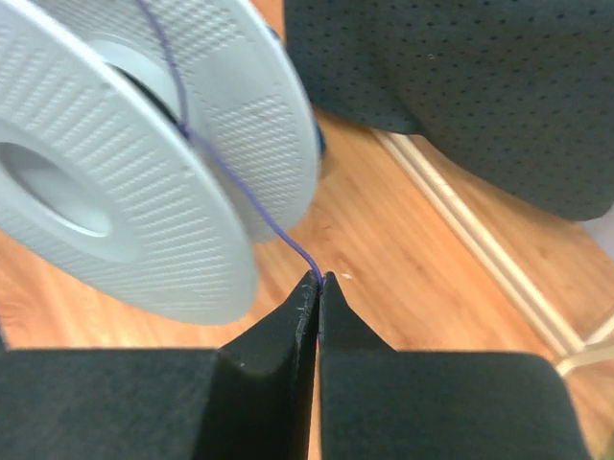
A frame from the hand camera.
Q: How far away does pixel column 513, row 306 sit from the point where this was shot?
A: Estimated at 52.2 centimeters.
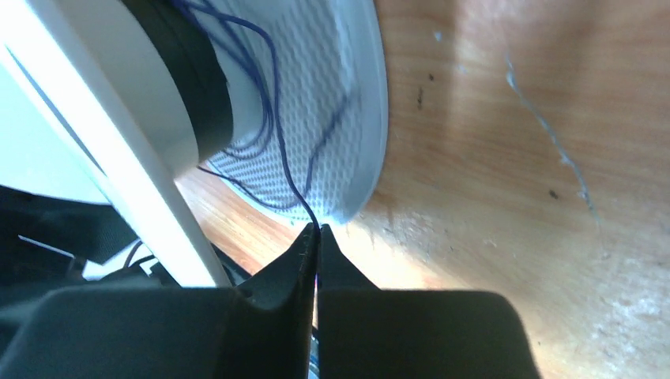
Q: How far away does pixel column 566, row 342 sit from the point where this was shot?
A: Estimated at 10.6 centimeters.
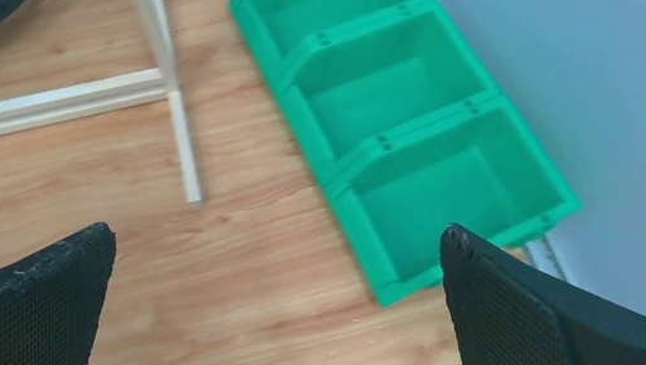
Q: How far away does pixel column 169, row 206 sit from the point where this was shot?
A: Estimated at 52.8 centimeters.
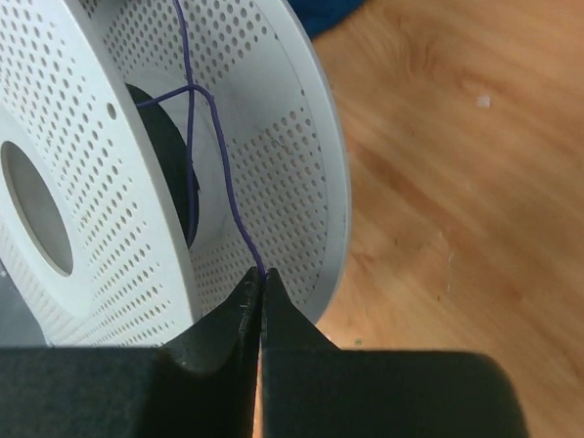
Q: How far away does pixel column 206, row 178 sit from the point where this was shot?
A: Estimated at 16.6 centimeters.
